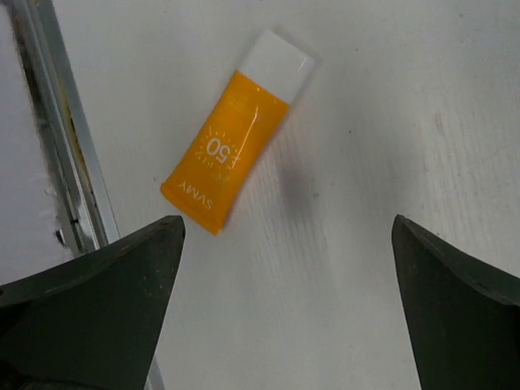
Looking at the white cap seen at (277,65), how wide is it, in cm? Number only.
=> 3
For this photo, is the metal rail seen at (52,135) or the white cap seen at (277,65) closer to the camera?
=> white cap
